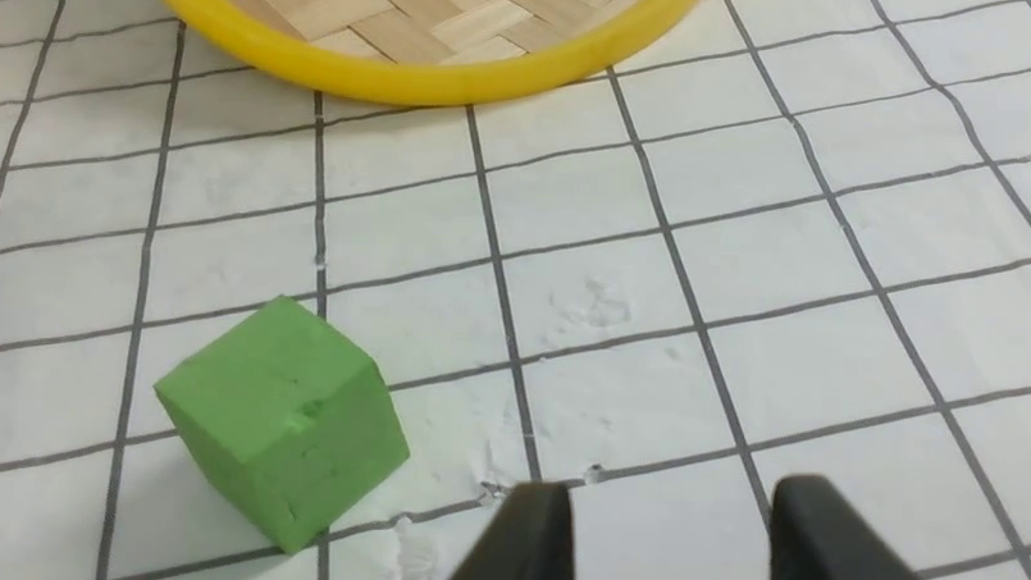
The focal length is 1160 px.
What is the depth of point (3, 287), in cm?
31.6
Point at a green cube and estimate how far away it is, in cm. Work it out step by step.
Position in the image: (284, 418)
Endpoints: (219, 337), (359, 499)
Size in the image = √((359 - 219)² + (499 - 337)²) = 214 px
True size ≈ 4.5 cm
Distance = focal length · true size / size in the image = 1160 · 4.5 / 214 = 24.4 cm
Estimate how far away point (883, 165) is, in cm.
32.5
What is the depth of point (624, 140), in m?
0.343
